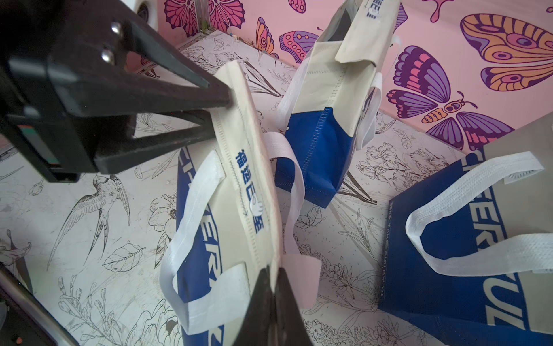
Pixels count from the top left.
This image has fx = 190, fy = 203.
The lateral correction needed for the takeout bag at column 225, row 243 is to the left.
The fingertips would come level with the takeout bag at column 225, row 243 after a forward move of 3.6 cm.
